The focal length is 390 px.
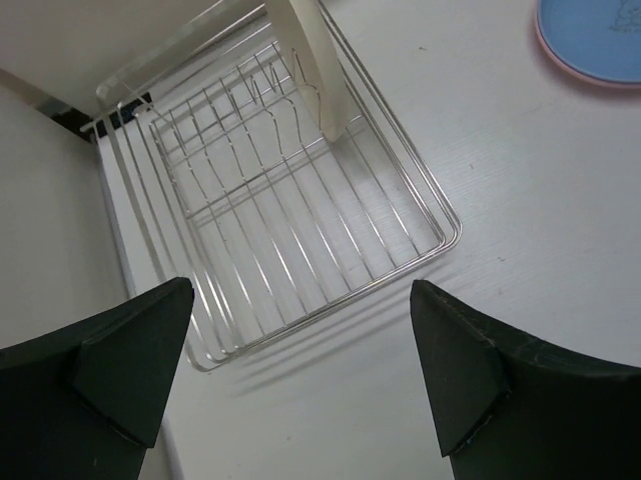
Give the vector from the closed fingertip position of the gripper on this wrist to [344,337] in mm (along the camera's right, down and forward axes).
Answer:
(43, 97, 328)

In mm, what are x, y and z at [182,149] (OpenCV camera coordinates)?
(-196, -142, 590)

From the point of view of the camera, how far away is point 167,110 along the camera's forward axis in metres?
0.61

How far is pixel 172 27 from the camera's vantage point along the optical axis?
56.8cm

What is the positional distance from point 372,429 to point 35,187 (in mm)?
539

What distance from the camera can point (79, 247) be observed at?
563 millimetres

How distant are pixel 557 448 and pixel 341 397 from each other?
431 millimetres

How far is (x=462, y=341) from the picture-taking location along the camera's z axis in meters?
0.10

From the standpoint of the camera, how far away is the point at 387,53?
0.53 m

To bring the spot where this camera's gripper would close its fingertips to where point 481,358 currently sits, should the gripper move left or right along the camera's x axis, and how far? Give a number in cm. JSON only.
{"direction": "right", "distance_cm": 4.2}

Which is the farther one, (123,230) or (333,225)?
(123,230)

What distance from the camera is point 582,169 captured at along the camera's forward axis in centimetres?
43.7

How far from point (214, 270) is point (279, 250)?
0.320 ft

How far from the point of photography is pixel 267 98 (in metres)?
0.56

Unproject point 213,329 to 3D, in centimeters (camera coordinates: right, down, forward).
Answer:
(-13.2, 11.4, 52.2)

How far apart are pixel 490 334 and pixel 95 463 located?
0.310ft

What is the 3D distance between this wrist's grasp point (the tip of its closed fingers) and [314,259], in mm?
354

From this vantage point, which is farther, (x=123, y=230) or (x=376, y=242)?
(x=123, y=230)

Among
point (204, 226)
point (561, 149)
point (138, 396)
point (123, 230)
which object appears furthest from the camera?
point (123, 230)

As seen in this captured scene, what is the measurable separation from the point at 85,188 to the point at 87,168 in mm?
46

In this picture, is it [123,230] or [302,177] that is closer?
[302,177]

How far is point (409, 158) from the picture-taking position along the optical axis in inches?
19.46

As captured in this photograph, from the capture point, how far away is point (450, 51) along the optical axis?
1.653 feet

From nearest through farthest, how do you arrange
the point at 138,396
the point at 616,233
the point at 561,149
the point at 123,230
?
the point at 138,396 → the point at 616,233 → the point at 561,149 → the point at 123,230

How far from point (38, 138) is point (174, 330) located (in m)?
0.59

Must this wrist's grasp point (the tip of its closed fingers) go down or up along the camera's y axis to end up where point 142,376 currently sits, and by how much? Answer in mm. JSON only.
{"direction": "down", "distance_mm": 21}

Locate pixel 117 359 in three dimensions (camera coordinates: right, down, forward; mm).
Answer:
(-48, 29, 96)
